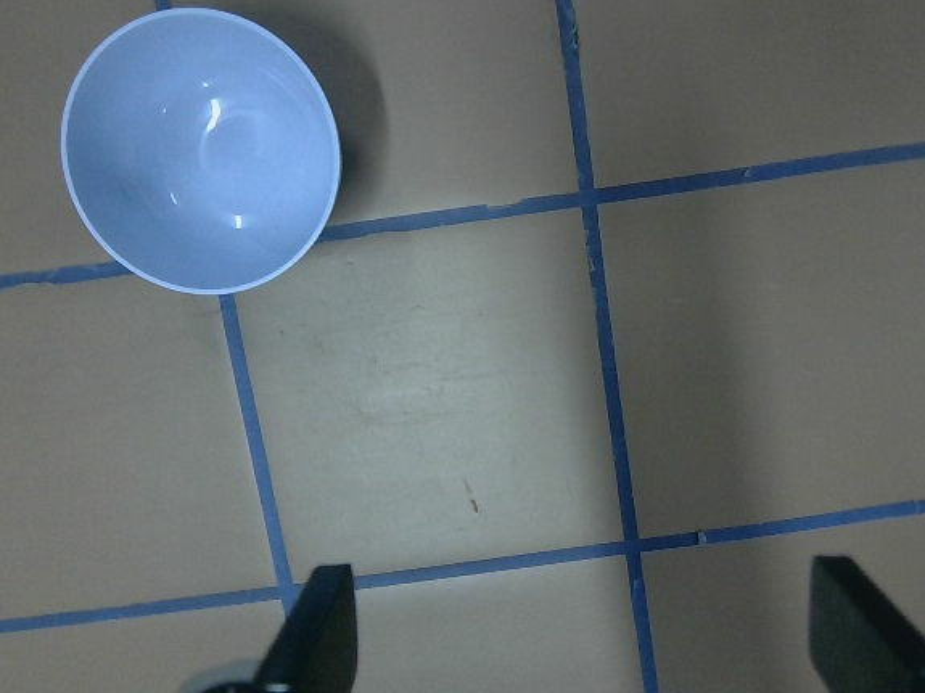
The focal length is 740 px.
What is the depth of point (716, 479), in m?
0.50
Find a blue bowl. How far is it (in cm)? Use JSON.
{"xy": [201, 139], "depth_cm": 45.3}
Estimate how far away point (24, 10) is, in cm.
44.8
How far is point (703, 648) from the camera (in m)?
0.52
